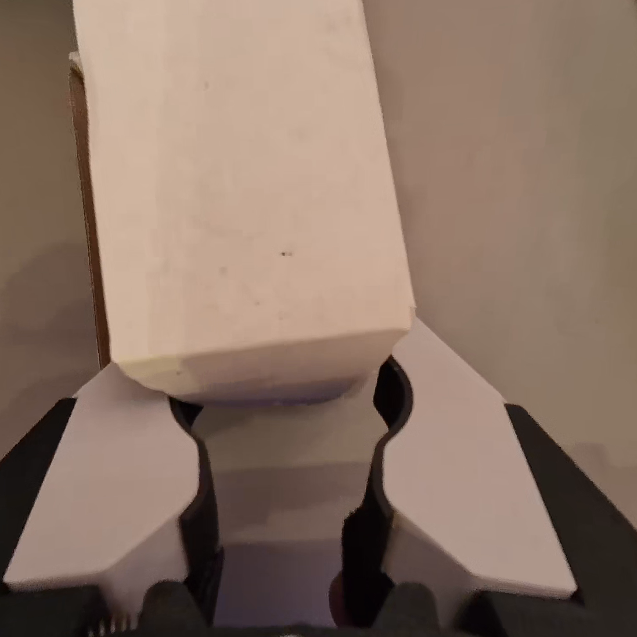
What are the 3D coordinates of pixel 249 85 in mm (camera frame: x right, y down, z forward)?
(-12, -40, 83)

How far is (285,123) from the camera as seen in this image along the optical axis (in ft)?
0.27

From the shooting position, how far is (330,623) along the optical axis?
0.22m

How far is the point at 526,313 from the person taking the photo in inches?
9.38

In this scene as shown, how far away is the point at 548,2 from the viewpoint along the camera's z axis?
0.863 feet

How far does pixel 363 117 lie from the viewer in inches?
3.30

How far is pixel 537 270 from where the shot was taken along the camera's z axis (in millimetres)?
241

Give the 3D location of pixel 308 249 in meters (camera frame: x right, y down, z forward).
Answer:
(-0.002, -0.011, 0.079)

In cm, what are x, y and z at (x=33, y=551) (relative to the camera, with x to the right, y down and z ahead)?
(-3.9, 3.2, 6.0)

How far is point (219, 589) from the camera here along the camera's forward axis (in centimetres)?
22.1

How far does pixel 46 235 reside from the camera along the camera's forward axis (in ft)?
0.83

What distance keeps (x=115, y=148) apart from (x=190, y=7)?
2.9cm

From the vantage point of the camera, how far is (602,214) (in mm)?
244

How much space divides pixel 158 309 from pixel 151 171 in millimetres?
23
